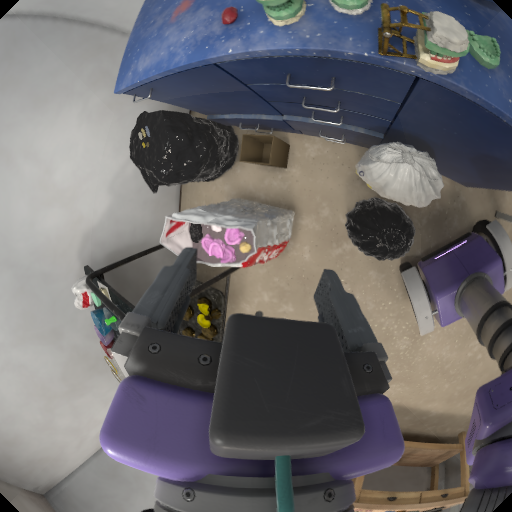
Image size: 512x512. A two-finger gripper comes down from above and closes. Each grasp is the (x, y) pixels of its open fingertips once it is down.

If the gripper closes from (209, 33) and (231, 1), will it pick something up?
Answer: No

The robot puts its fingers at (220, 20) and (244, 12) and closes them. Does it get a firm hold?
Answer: Yes

